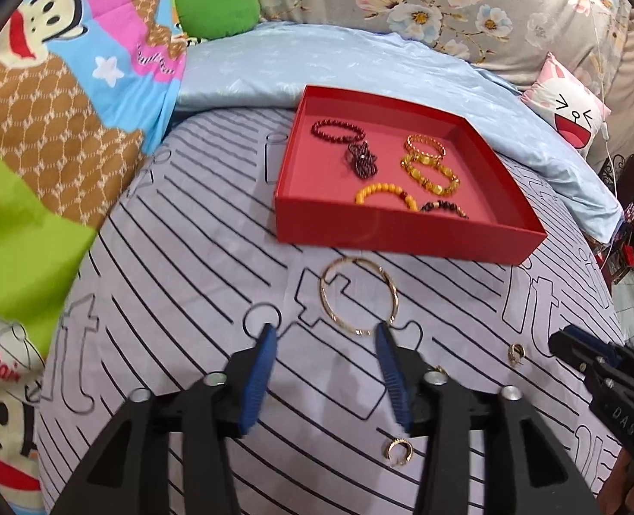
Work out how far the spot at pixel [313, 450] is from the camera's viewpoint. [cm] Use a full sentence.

From the viewpoint of this photo, the spot at pixel [313, 450] is 12.4 cm away.

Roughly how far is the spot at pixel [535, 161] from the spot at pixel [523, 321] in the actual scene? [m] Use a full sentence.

Going straight from the spot at pixel [535, 161] to the spot at pixel [523, 321] covers 0.375 m.

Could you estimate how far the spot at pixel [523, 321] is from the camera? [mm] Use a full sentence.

The z-distance from the camera to the spot at pixel [523, 321] is 181 mm.

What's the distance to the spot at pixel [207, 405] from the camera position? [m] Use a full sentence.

In camera coordinates, the spot at pixel [207, 405] has a depth of 0.062 m.

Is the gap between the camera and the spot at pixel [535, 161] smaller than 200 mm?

no

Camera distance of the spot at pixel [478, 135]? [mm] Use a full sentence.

The estimated depth of the spot at pixel [478, 135] from the camera is 282 mm.

